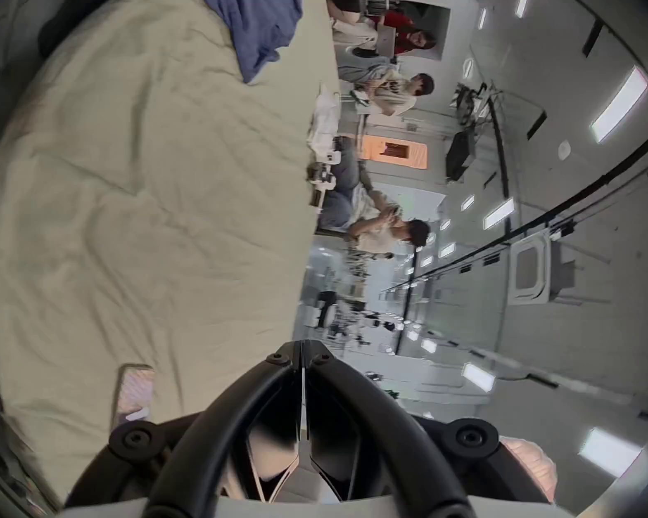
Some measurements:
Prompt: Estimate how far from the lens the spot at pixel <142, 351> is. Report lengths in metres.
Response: approximately 0.266 metres

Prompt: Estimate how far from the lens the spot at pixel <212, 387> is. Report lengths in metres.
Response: approximately 0.475 metres

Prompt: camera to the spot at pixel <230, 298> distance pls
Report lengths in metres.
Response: approximately 0.485 metres

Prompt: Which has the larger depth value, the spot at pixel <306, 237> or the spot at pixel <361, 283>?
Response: the spot at pixel <361, 283>

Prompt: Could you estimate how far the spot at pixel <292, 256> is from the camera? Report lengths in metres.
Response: approximately 0.820 metres

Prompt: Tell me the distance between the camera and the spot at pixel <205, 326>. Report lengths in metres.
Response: approximately 0.415 metres

